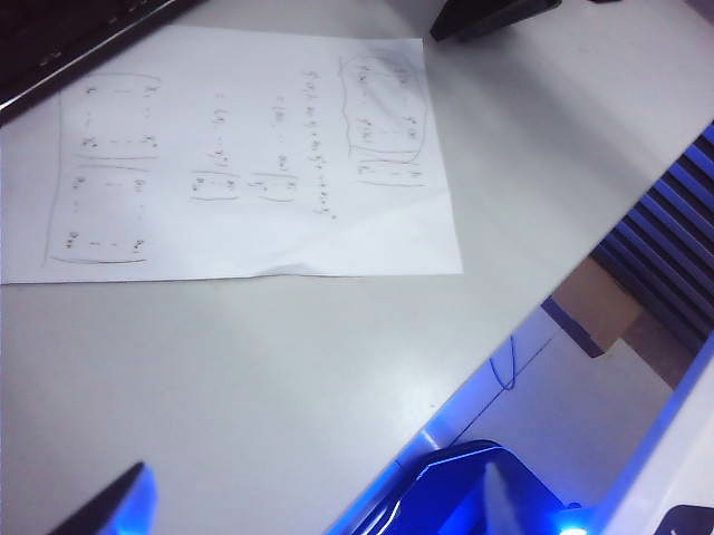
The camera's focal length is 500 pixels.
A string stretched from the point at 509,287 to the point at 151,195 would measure 24.5 centimeters.
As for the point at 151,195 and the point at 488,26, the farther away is the point at 488,26.
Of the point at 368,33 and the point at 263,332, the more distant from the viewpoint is the point at 368,33.
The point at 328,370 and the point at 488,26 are 30.1 centimeters apart.
